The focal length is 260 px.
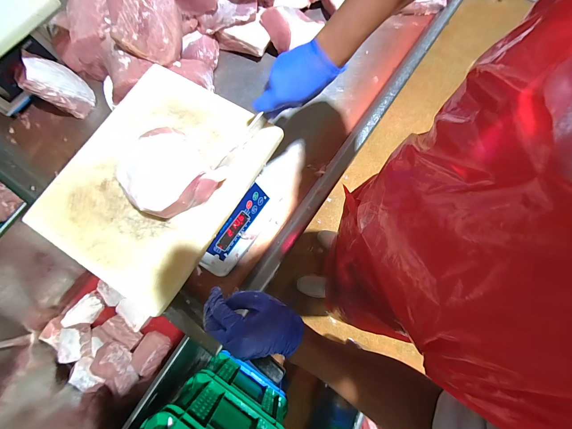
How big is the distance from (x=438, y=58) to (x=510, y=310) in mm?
2148

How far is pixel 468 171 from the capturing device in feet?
0.62

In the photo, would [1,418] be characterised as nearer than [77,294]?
Yes

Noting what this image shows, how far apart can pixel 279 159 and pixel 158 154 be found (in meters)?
0.31

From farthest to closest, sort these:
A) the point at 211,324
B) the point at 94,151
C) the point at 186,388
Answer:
the point at 186,388, the point at 94,151, the point at 211,324

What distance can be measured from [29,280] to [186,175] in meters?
1.08

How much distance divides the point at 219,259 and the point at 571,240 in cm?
48.5

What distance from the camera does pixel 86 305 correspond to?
116.3cm

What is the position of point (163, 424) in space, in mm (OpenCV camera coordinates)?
(-271, 466, 572)

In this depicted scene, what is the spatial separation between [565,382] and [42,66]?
0.99 m

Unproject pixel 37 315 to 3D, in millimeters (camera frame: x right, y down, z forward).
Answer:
(-1083, 439, 1123)

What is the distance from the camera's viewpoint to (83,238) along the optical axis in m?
0.44

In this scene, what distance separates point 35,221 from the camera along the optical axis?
0.45 m

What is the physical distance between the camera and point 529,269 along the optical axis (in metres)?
0.14

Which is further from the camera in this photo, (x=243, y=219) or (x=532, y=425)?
(x=243, y=219)

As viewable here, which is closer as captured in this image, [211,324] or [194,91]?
[211,324]

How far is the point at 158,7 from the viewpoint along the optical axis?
58.6 centimetres

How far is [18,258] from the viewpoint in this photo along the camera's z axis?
38.85 inches

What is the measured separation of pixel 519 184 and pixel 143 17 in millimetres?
757

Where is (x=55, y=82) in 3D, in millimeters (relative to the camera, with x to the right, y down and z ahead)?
(-575, -330, 645)

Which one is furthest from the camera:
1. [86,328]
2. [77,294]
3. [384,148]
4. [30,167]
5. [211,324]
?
[384,148]

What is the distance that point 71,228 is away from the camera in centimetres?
44.0

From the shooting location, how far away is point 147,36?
587 millimetres
